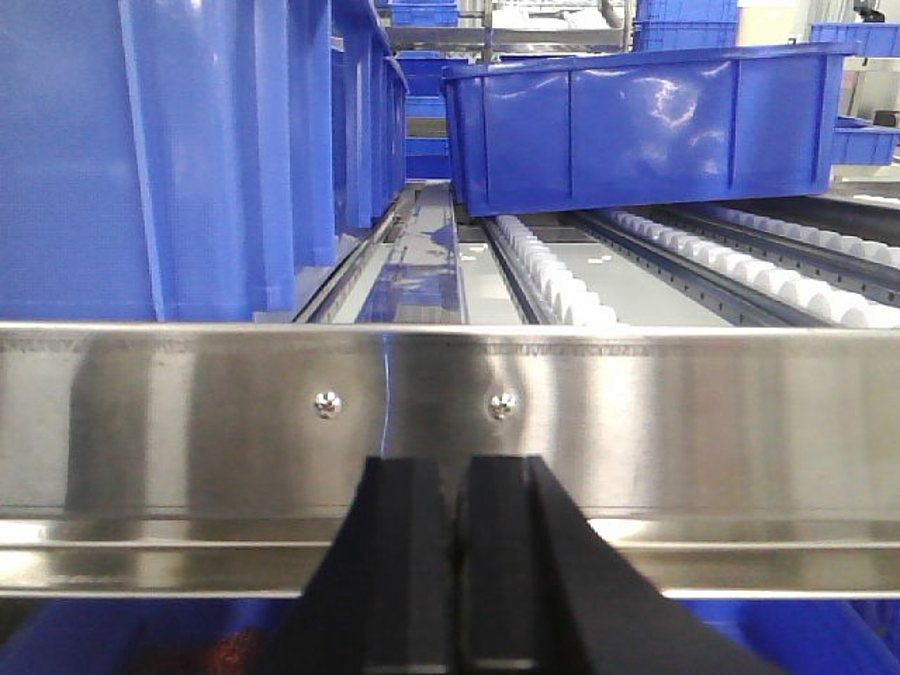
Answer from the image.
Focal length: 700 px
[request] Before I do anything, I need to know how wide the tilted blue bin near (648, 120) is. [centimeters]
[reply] 17cm
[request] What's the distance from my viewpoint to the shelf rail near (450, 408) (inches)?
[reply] 9in
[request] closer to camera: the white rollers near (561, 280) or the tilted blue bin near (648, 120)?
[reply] the white rollers
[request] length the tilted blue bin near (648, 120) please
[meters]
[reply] 0.44m
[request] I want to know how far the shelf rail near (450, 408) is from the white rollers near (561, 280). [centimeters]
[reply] 23cm
